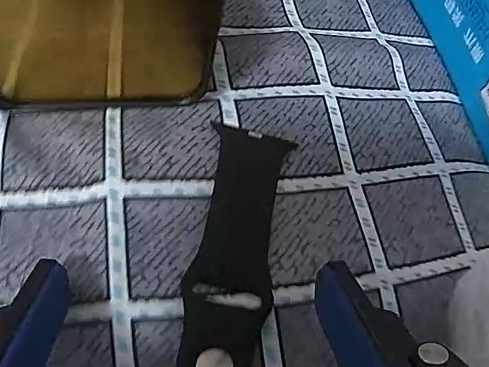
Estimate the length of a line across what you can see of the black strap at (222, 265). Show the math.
Real span ≈ 2.4 cm
Opposite edges: (193, 259), (270, 275)
Apparent span = √((270 - 193)² + (275 - 259)²) = 79 px
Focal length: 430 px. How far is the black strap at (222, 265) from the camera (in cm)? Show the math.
Distance from the camera = focal length · real span / apparent span = 430 · 2.4 / 79 = 13.1 cm
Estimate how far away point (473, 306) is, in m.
0.127
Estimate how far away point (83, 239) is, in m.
0.128
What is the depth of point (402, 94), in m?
0.177
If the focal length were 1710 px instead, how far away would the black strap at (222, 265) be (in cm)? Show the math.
Distance from the camera = focal length · real span / apparent span = 1710 · 2.4 / 79 = 51.9 cm
